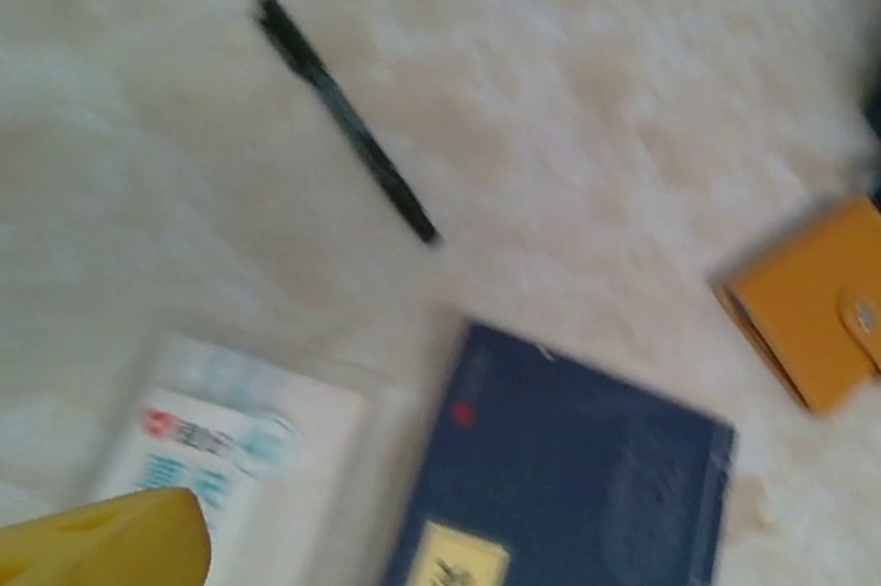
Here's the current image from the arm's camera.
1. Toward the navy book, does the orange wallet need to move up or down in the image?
down
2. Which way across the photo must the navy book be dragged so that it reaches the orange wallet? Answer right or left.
right
